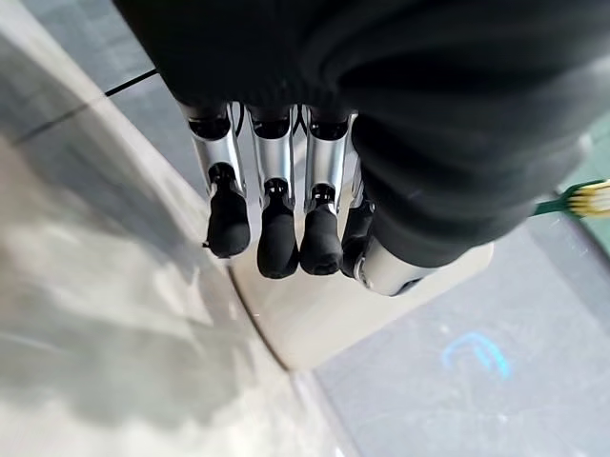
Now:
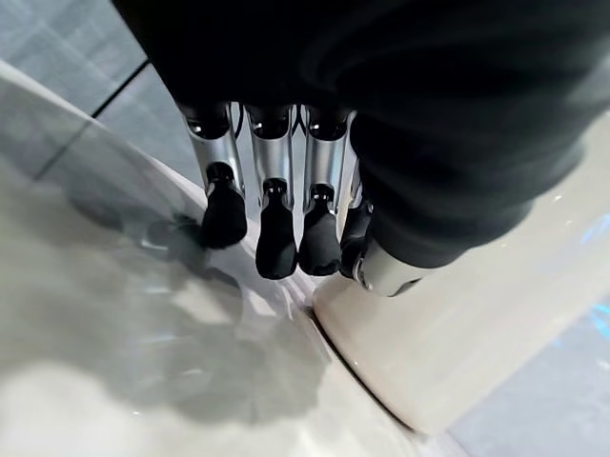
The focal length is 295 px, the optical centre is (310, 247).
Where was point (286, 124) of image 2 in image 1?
on the gripper
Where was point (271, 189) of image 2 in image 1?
on the gripper
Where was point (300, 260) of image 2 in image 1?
on the gripper
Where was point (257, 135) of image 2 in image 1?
on the gripper
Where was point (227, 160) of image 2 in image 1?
on the gripper
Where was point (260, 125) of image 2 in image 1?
on the gripper
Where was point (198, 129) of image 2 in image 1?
on the gripper
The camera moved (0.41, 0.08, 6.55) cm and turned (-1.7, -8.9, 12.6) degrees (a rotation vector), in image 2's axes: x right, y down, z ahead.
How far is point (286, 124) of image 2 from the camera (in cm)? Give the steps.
In image 1: it moves with the camera, so can't triangulate
Estimated depth ≈ 11.8 cm
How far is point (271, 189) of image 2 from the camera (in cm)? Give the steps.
In image 1: it moves with the camera, so can't triangulate
Estimated depth ≈ 13.7 cm
